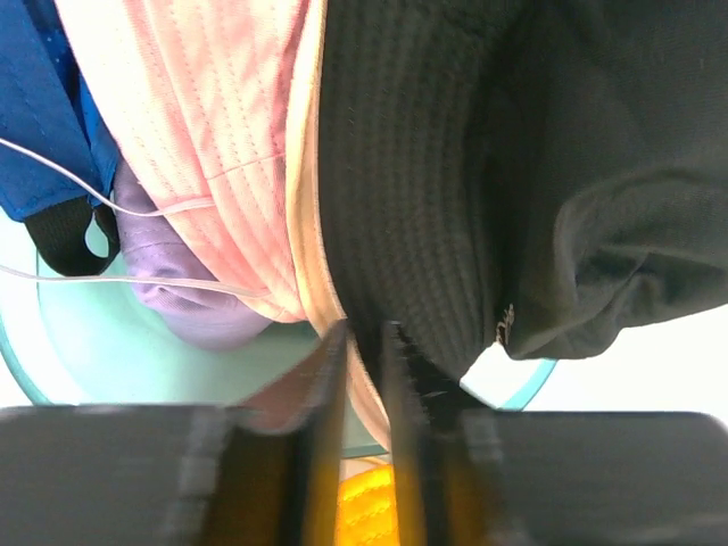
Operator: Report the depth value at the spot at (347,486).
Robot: Somewhere near 15.8 cm.
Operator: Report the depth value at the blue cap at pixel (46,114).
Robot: Somewhere near 13.3 cm.
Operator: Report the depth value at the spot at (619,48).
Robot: Somewhere near 11.7 cm.
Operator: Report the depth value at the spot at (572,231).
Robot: Somewhere near 13.4 cm.
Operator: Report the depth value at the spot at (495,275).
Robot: Somewhere near 15.6 cm.
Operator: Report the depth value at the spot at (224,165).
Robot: Somewhere near 15.7 cm.
